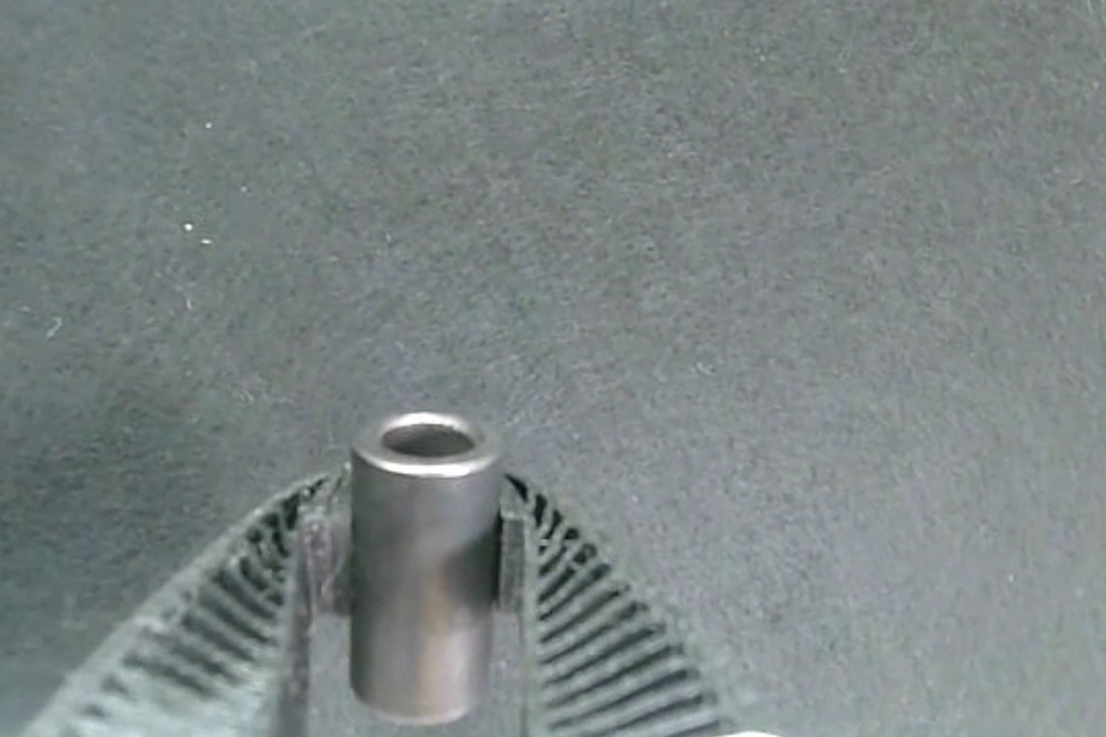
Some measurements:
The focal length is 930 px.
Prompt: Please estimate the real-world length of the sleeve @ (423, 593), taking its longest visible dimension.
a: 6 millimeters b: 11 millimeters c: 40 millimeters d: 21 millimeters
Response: c

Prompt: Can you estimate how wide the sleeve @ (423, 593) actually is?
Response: 19 millimeters

